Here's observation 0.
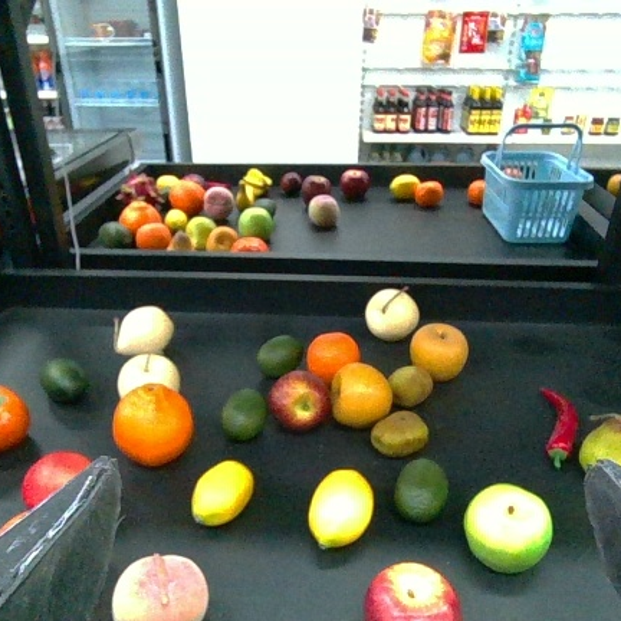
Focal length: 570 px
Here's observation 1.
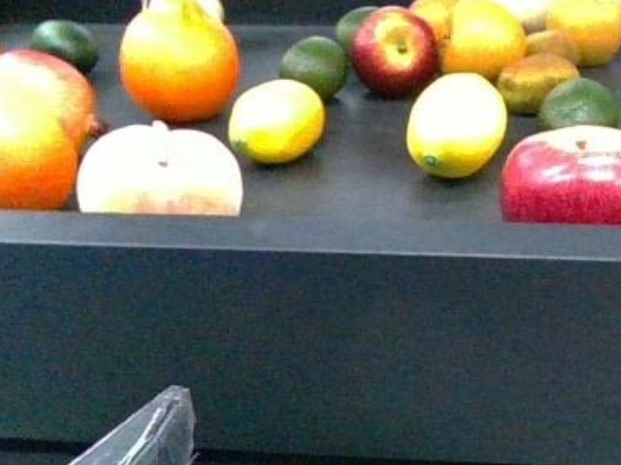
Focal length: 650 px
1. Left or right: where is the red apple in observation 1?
right
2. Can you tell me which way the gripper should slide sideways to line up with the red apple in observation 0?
right
